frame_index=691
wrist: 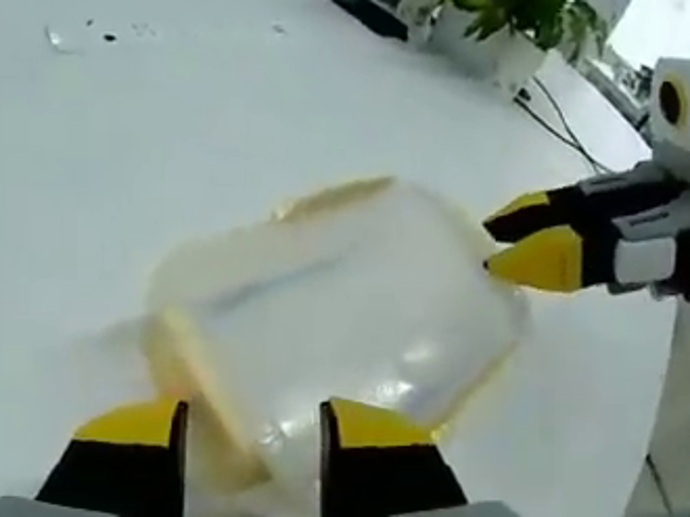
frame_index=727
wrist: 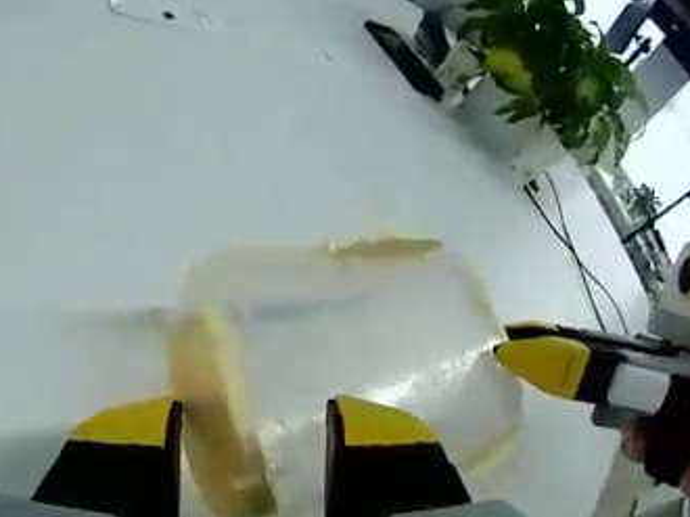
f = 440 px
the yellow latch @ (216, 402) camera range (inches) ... 4.6
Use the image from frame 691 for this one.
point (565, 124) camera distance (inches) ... 31.5
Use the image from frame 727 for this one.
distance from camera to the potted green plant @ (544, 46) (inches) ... 22.8
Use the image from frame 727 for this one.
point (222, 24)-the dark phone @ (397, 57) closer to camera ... point (222, 24)
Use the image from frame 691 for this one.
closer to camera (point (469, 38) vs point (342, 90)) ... point (342, 90)
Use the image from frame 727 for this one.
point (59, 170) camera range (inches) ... 7.2
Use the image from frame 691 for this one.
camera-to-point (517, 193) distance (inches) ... 18.6
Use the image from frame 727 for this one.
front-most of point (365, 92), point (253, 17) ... point (253, 17)
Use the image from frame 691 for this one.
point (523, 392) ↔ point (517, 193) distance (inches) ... 10.0
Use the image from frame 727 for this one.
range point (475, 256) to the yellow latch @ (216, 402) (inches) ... 15.0
